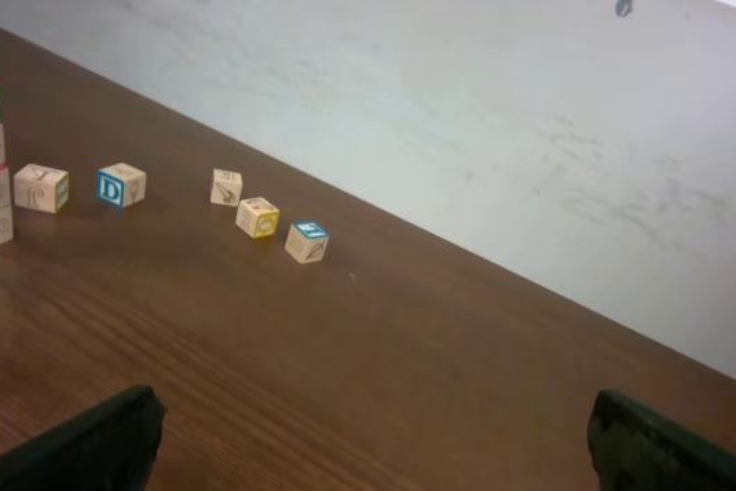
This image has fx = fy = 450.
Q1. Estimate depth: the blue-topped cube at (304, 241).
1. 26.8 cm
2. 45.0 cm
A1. 2

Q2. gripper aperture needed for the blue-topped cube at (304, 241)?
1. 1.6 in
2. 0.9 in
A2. 1

